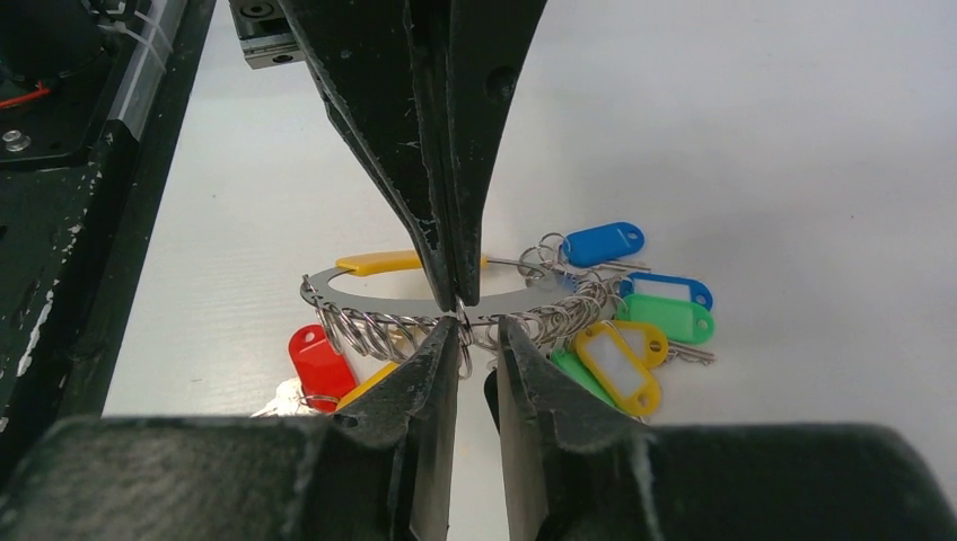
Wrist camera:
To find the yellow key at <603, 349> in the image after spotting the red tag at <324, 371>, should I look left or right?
right

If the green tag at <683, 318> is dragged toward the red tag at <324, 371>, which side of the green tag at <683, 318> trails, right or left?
right

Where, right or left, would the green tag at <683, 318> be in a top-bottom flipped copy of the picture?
right

